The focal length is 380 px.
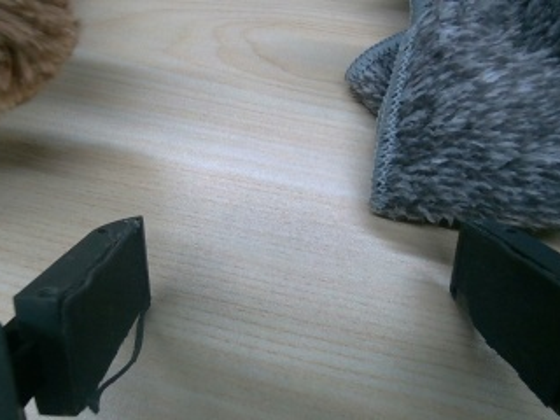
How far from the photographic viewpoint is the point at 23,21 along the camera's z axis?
0.299ft

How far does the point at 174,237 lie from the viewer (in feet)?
0.367

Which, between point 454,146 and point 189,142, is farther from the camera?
point 189,142

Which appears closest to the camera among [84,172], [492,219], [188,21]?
[492,219]

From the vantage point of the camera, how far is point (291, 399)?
9.1 centimetres

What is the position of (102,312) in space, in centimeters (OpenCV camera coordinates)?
(-3.2, 1.8, 6.7)

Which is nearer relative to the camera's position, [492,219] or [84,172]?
[492,219]

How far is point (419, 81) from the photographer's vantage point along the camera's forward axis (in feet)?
0.333

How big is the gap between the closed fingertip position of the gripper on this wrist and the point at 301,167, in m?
0.023

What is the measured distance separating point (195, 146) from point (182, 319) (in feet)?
0.190

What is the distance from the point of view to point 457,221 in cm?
10.3

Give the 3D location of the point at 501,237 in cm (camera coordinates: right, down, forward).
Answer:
(4.3, 0.5, 7.5)

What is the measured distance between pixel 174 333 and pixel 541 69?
11.5cm

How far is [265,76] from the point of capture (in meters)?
0.144

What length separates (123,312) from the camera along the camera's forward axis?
0.075m

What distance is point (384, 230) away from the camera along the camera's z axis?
0.371ft

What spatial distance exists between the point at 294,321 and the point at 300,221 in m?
0.030

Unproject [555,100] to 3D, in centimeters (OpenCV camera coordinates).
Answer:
(6.5, -2.6, 9.1)

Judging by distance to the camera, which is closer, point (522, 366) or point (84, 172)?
point (522, 366)

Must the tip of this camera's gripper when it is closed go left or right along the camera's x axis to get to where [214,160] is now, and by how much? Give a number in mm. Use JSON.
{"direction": "left", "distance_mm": 27}

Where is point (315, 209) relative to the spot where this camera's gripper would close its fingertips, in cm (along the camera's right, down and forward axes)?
(0.6, -0.7, 0.4)

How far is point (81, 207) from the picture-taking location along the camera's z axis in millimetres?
116

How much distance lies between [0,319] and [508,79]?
5.78 inches

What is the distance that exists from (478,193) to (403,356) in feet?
0.147

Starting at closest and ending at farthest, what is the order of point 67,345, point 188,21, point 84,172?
point 67,345, point 84,172, point 188,21

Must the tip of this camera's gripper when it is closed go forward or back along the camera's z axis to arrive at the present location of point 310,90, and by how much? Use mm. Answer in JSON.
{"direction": "forward", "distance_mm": 28}

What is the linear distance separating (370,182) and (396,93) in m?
0.028
